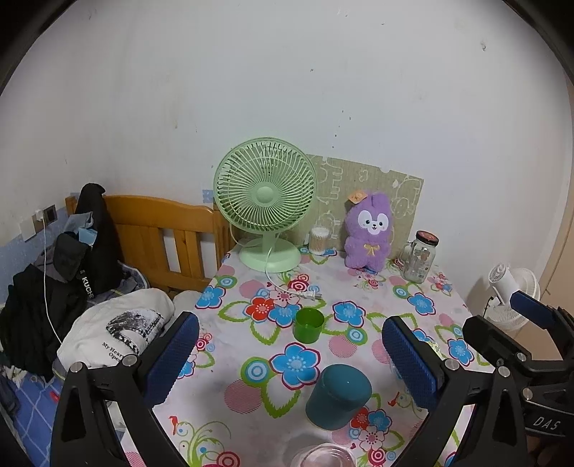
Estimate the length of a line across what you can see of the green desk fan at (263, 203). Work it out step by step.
Physical span ≈ 20.4 cm
Edge pixels: (214, 193), (305, 213)
Apparent span = √((305 − 214)² + (213 − 193)²) = 93 px
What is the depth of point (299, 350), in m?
0.36
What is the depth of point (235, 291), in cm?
47.9
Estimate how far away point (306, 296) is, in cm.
47.8
